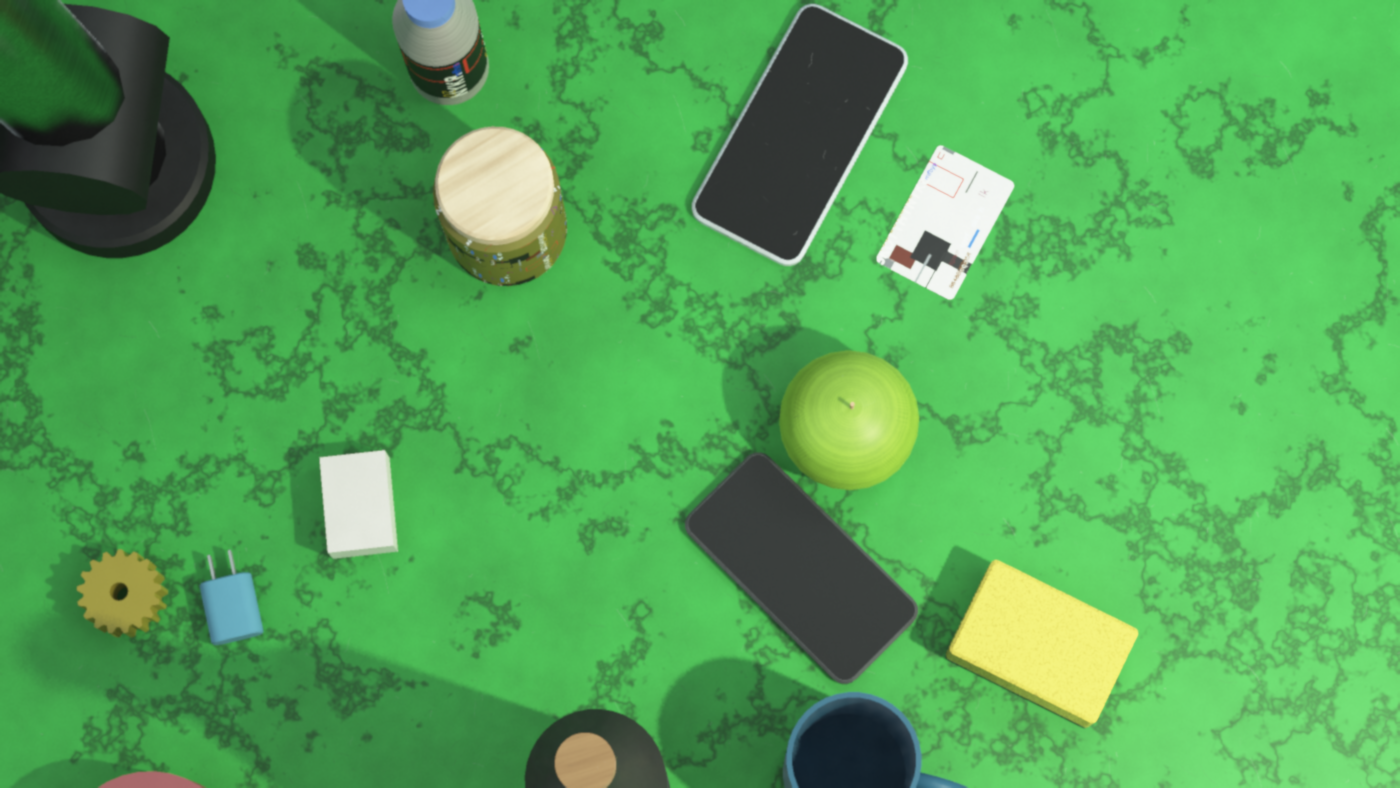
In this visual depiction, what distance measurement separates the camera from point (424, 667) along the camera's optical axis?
176.7 centimetres

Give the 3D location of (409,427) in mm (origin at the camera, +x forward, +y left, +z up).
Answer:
(1797, 179, -21)

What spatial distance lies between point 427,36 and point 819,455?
341 millimetres

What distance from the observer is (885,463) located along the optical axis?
1.730 metres

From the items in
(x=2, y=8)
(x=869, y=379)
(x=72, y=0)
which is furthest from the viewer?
(x=72, y=0)

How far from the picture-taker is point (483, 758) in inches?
69.12

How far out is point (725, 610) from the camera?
5.815 ft

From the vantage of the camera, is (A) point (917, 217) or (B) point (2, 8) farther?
(A) point (917, 217)

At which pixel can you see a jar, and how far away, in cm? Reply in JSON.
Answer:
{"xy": [500, 206], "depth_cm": 171.1}

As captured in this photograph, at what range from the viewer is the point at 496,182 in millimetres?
1714

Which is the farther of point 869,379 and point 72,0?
point 72,0

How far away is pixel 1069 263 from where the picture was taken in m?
1.814

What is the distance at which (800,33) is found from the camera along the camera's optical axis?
183.7 cm

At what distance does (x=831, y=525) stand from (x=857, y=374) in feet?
0.341

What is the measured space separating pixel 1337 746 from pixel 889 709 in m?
0.293

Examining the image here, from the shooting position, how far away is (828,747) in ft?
5.745

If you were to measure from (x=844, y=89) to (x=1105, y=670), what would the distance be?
1.310ft

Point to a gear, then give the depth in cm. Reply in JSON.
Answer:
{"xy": [109, 586], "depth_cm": 175.7}

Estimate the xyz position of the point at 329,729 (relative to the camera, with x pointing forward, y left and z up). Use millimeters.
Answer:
(1760, 224, -203)
